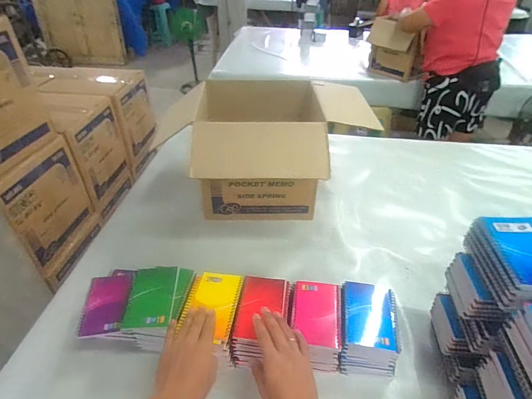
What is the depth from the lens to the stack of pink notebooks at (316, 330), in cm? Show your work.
Opposite edges: (314, 282), (316, 370)
Actual span parallel to the image plane ≈ 16.6 cm
Apparent span = √((316 − 314)² + (370 − 282)²) = 88 px
Focal length ≈ 330 px
Depth = focal length × actual span / apparent span = 330 × 16.6 / 88 = 62.3 cm
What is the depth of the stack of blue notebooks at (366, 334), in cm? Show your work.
Opposite edges: (371, 284), (368, 374)
Actual span parallel to the image plane ≈ 16.9 cm
Apparent span = √((371 − 368)² + (374 − 284)²) = 90 px
Depth = focal length × actual span / apparent span = 330 × 16.9 / 90 = 62.0 cm
